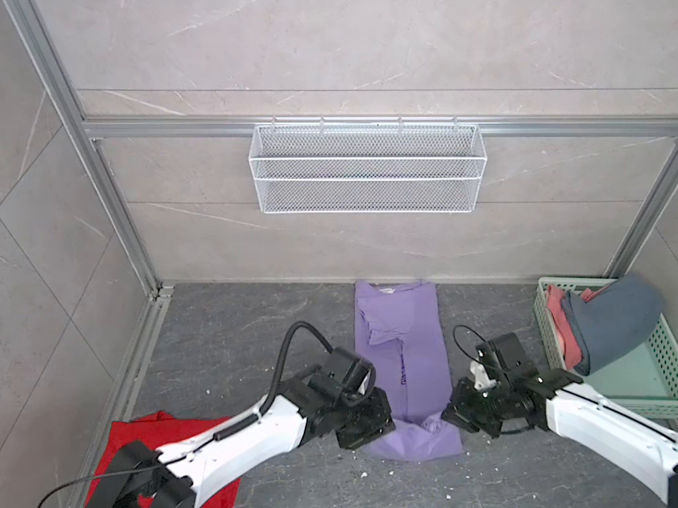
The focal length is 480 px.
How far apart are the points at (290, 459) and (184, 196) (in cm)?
61.9
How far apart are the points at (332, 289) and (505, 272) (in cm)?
45.3
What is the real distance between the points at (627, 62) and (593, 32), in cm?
9.3
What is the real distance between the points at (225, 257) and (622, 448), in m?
0.969
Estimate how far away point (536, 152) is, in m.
0.993
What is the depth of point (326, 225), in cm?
114.3
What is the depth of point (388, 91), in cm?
89.1
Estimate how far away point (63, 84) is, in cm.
85.6
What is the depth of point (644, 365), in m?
1.075
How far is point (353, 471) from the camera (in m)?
0.919
